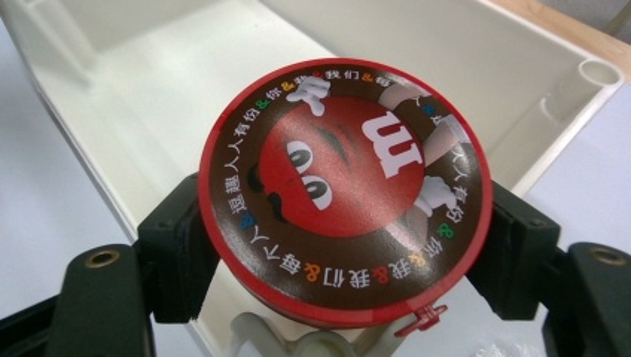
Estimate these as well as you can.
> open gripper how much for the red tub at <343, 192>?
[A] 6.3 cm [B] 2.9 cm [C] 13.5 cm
A
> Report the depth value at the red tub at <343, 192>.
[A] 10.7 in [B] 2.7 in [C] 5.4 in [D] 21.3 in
B
